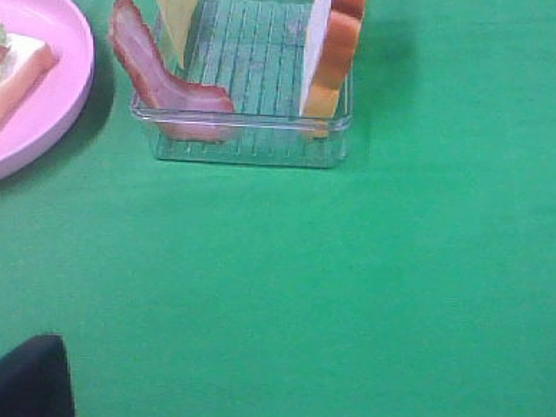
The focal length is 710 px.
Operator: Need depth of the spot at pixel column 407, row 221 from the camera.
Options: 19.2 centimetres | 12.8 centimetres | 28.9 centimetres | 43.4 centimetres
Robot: 43.4 centimetres
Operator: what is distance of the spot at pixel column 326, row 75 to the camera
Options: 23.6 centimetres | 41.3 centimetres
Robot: 41.3 centimetres
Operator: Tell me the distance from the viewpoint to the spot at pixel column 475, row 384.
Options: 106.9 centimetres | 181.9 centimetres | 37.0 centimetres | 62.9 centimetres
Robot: 37.0 centimetres
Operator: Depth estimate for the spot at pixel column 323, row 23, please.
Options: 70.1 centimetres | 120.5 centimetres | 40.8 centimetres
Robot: 40.8 centimetres
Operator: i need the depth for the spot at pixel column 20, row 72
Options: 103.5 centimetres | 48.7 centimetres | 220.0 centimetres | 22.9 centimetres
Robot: 48.7 centimetres
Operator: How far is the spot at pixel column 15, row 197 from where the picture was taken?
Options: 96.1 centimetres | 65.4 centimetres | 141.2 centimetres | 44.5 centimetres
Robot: 44.5 centimetres
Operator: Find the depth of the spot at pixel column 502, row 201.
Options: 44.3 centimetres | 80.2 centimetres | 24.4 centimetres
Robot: 44.3 centimetres
